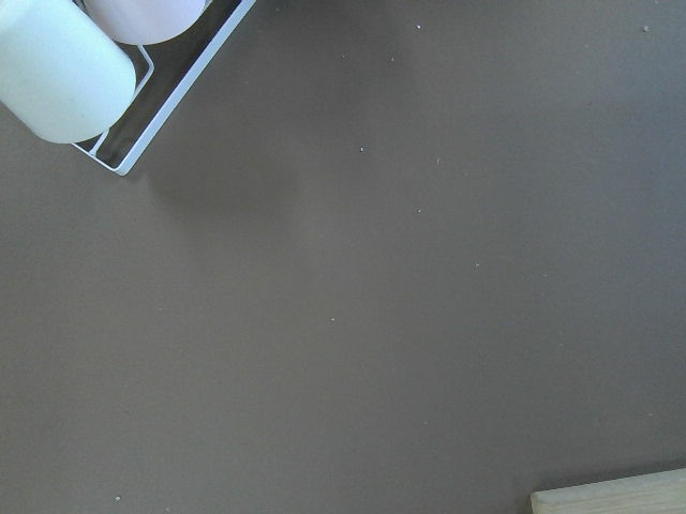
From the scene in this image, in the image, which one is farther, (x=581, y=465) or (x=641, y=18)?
(x=641, y=18)

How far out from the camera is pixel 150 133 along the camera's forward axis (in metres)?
0.391

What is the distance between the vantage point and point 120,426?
37.4 cm

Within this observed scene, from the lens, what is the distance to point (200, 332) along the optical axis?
0.380 m

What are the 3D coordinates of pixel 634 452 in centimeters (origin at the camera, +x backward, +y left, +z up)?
(-36.5, -21.4, -14.2)

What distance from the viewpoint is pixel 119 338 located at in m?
0.381

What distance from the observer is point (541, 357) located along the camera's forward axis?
1.226 feet

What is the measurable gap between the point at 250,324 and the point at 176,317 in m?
0.057

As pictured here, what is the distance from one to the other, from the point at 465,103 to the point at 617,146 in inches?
4.86

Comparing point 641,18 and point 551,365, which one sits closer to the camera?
point 551,365

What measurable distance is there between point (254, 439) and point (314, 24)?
13.02 inches

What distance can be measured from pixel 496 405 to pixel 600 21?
317 mm

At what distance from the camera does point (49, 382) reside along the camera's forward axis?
37.8cm

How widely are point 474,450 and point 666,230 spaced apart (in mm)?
223

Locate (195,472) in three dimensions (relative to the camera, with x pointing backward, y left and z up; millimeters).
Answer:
(-369, 110, -158)

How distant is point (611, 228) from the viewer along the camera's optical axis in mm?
383

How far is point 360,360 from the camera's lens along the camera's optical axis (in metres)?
0.376

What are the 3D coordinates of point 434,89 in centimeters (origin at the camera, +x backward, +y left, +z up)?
(-39.8, -7.3, 13.6)

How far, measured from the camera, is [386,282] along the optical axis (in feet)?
1.253

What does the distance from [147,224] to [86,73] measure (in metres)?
0.136
